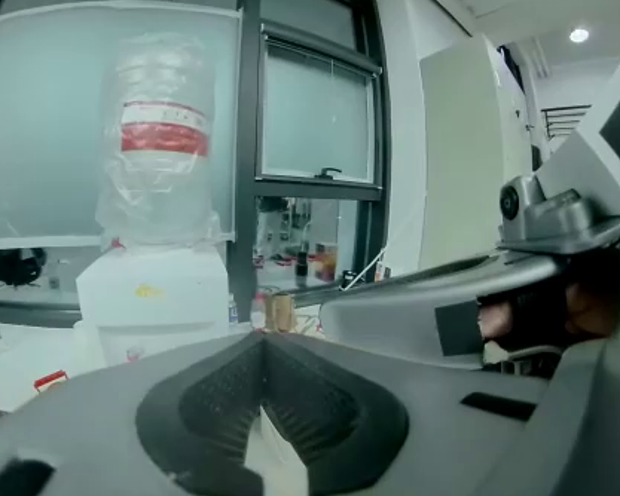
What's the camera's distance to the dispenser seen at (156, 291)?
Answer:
13.7 in
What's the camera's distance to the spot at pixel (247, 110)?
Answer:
34.2 in
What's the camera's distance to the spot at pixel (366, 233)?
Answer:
62.0 in
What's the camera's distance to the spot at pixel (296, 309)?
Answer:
48.8 in
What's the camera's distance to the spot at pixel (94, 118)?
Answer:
22.3 in
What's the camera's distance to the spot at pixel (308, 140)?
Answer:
44.1 in
